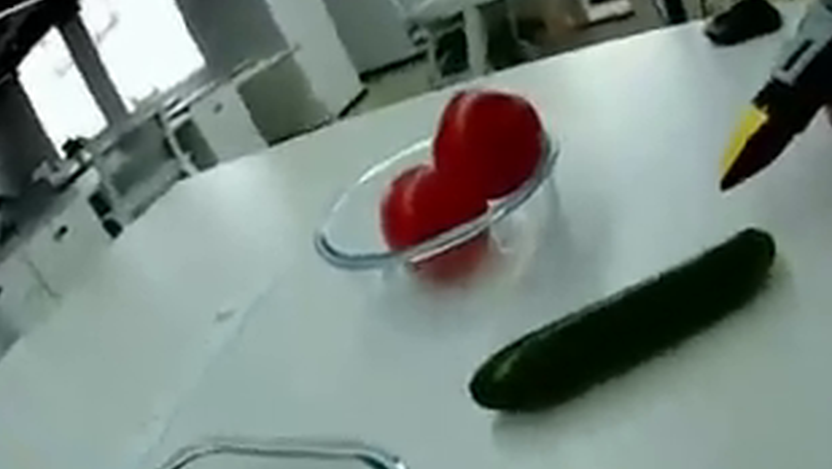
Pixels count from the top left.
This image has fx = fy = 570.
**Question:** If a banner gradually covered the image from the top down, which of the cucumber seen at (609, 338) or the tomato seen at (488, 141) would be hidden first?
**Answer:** the tomato

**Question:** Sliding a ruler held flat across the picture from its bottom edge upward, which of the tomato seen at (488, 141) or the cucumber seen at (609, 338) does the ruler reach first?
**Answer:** the cucumber

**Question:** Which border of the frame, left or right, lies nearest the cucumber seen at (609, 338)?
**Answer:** right

